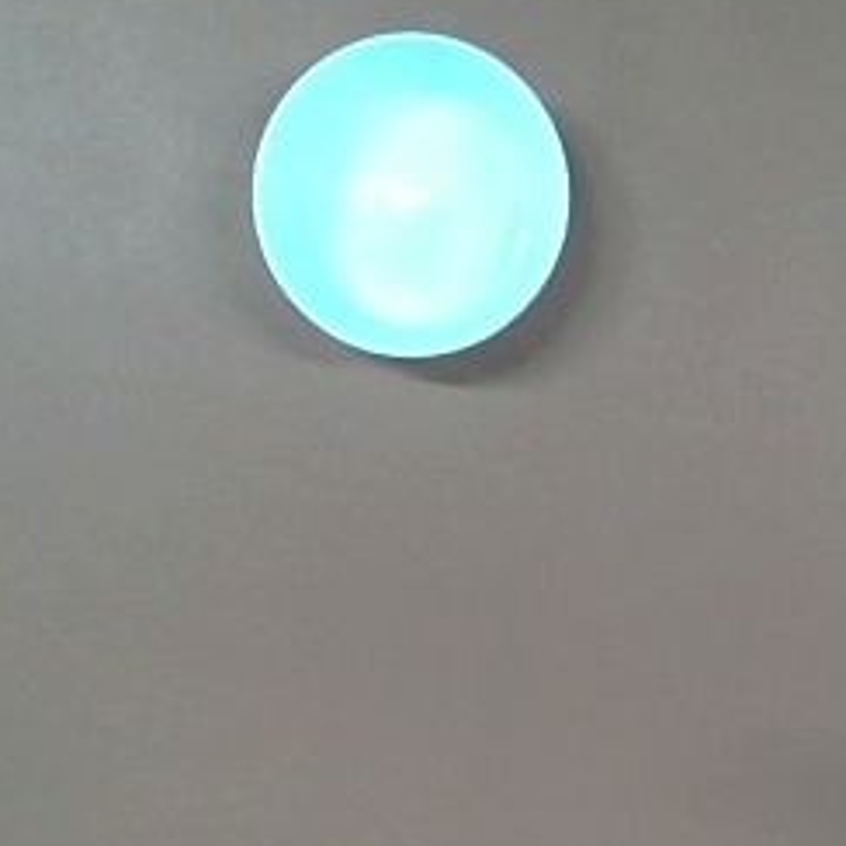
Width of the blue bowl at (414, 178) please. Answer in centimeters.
11.9 cm.
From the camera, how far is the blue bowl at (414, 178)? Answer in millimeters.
531 mm.
